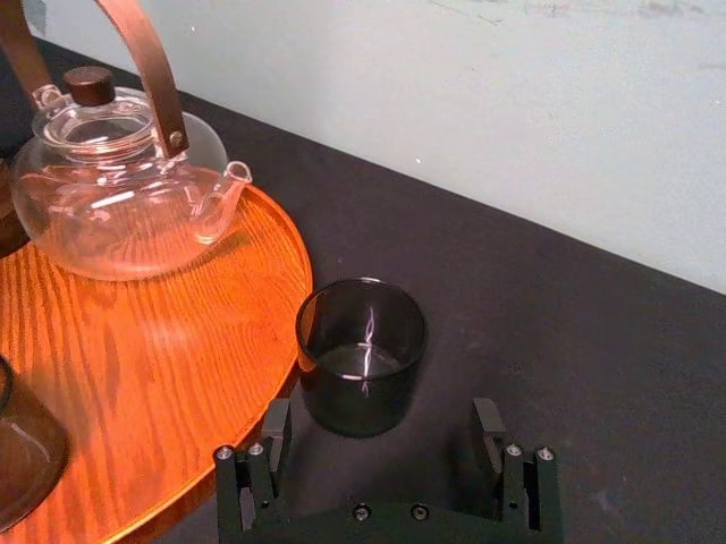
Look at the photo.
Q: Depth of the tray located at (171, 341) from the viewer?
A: about 0.278m
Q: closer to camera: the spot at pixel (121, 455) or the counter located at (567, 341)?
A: the spot at pixel (121, 455)
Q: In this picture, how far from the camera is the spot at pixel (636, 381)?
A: about 0.275m
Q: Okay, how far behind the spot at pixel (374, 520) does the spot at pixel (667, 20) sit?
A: about 0.145m
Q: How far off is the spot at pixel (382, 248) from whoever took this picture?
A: about 0.356m
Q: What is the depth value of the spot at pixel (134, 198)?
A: about 0.272m
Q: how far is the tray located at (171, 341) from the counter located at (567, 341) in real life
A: about 0.256m
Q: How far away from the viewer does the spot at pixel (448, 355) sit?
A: about 0.284m
